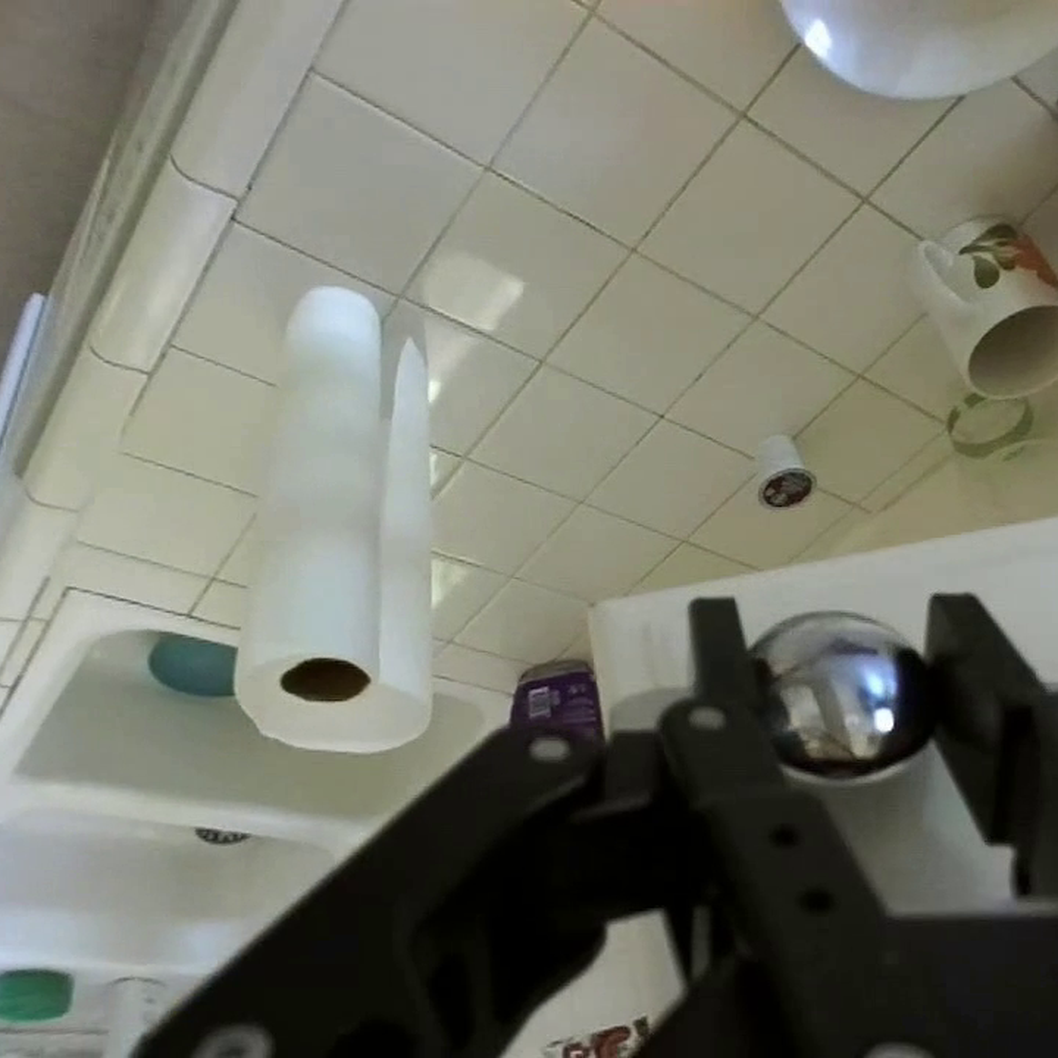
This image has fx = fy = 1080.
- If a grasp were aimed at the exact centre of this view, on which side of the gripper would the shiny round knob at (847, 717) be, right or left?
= right
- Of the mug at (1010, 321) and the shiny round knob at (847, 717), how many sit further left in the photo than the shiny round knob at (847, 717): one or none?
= none
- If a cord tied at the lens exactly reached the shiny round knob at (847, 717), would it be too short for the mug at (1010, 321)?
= yes
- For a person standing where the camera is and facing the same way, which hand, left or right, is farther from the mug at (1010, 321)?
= left
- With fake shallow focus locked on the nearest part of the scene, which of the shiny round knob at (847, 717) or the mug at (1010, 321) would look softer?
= the mug
